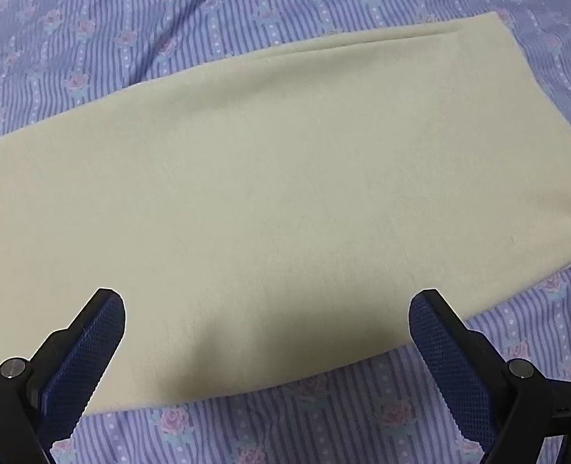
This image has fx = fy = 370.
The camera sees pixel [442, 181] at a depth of 10 inches.
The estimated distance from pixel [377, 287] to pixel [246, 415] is 5 inches.
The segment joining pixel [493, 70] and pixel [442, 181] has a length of 5 inches.
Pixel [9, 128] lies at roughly 11 inches from the camera.
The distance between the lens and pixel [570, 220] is 9 inches.
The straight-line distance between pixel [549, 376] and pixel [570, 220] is 5 inches.
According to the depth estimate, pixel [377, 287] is 9 inches from the camera.
